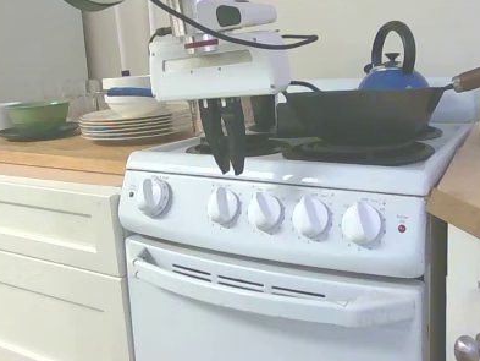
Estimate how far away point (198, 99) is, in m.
0.616
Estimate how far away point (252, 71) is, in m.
0.555
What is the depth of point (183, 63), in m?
0.610
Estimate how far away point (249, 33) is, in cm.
53.7
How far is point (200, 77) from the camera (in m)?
0.597
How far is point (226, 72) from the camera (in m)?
0.575
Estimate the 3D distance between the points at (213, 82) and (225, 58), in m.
0.035
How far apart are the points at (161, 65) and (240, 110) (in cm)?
12.1
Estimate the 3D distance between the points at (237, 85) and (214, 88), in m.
0.036
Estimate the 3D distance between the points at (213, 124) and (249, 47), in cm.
11.9
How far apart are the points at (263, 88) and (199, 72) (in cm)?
9.4
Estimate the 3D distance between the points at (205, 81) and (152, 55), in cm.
9.3
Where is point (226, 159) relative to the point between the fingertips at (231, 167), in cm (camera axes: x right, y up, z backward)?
-0.6, 0.9, 0.0
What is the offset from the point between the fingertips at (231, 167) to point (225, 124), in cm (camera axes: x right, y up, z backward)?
-0.5, 5.6, 2.4
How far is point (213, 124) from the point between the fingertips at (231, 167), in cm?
6.1
